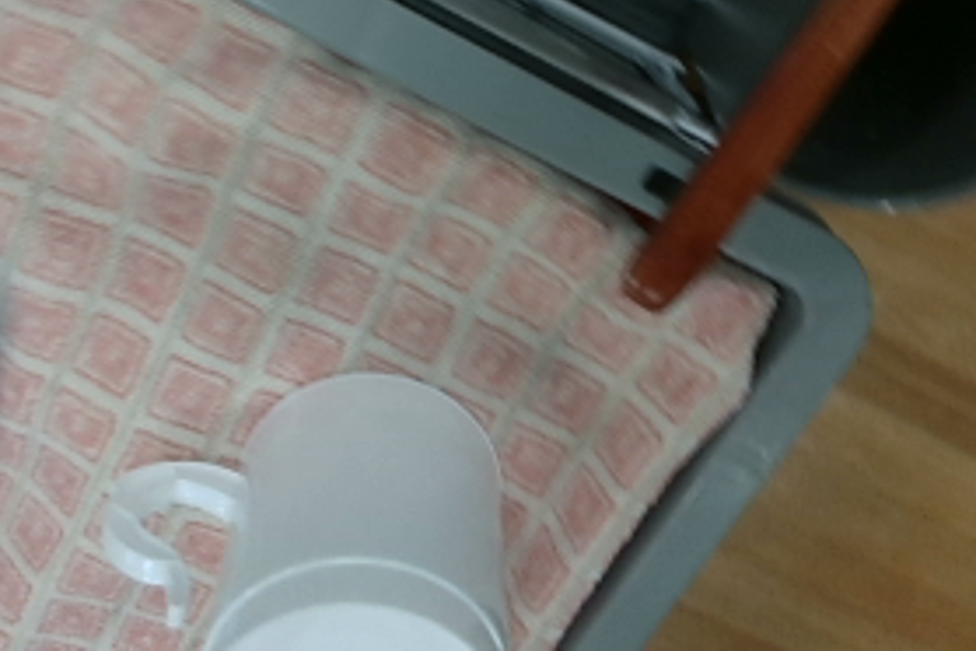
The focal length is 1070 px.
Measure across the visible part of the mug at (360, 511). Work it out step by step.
Physical size ≈ 9.4 cm
Edge pixels: (110, 511), (498, 511)
Size in the image = 498 − 110 = 388 px
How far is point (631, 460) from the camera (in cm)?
27.5
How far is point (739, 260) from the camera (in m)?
0.25
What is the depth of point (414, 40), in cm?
22.6
